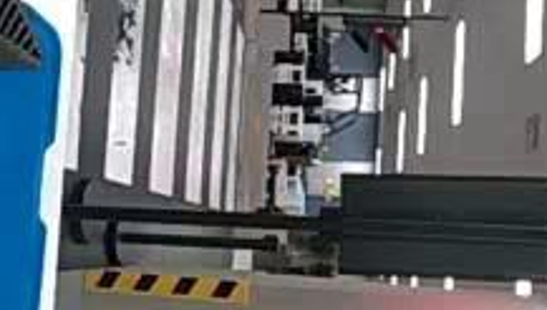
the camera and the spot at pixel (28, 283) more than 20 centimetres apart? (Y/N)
Y.

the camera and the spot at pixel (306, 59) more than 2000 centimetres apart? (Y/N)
N.

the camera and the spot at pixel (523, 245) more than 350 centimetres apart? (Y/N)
N.

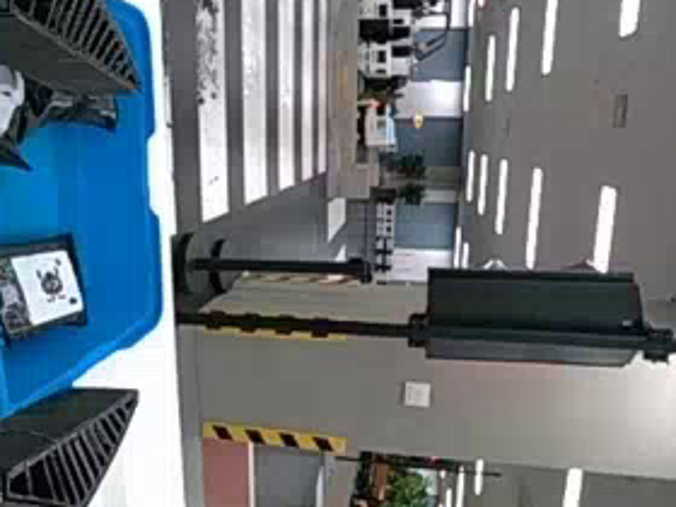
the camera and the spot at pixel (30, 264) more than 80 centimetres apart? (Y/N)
N.

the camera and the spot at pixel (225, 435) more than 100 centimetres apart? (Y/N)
Y.

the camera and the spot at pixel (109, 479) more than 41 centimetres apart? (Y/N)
Y.

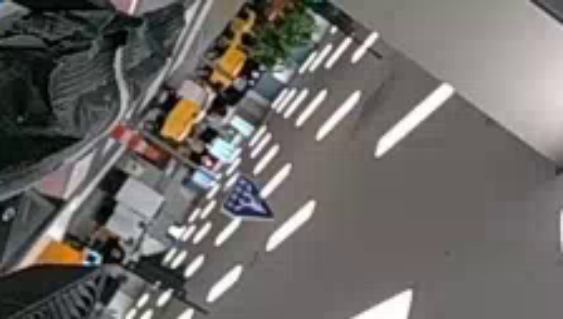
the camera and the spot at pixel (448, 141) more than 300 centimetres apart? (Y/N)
Y.

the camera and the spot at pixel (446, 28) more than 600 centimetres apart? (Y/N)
N.

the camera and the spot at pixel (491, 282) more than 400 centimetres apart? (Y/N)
N.

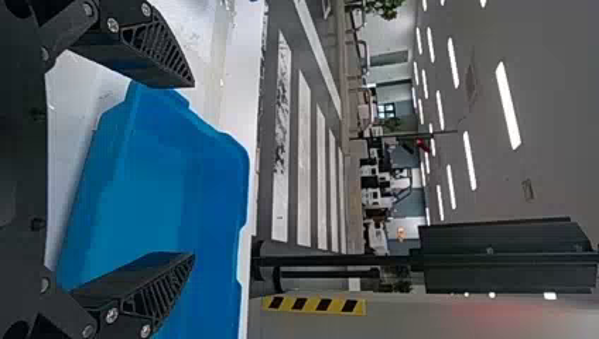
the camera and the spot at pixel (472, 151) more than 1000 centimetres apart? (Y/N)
N.

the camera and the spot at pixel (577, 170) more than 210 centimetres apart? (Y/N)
Y.

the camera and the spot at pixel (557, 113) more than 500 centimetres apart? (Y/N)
N.

